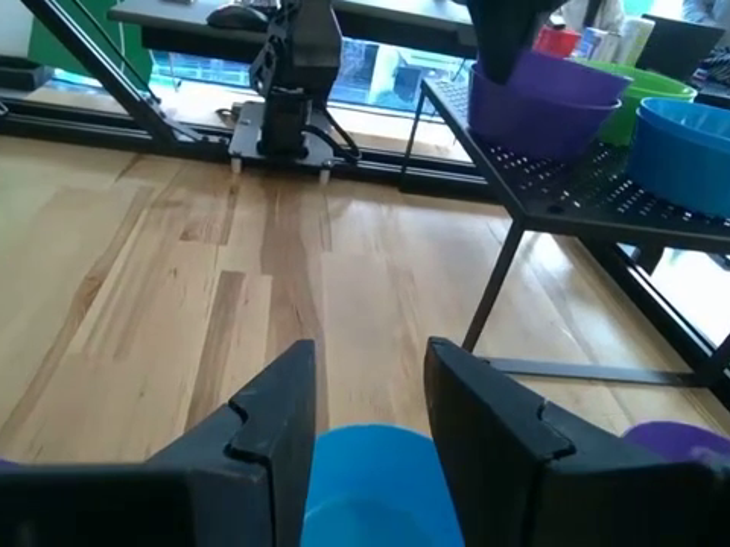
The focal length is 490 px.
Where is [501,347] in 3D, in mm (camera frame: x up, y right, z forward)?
(-60, 110, 412)

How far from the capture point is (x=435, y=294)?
1.502 feet

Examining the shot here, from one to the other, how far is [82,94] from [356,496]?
674 mm

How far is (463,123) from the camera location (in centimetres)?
43.4

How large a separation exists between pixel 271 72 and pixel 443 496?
1.508 feet

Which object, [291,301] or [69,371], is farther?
[291,301]

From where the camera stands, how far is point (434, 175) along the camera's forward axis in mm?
639

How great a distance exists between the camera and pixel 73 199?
0.463 m

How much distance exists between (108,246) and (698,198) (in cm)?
45.4

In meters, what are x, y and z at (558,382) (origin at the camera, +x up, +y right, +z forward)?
(-0.084, 0.149, 0.391)

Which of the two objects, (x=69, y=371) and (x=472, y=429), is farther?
(x=69, y=371)

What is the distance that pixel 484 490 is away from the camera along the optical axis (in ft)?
0.251

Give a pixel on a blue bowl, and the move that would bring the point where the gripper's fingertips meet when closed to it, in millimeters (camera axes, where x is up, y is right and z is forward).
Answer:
(720, 149), offset (98, 222, 218)

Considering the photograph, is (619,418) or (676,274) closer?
(619,418)

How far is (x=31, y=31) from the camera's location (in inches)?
108.01

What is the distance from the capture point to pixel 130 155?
56.4 cm

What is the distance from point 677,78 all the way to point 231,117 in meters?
2.386

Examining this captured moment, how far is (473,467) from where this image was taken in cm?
8.0
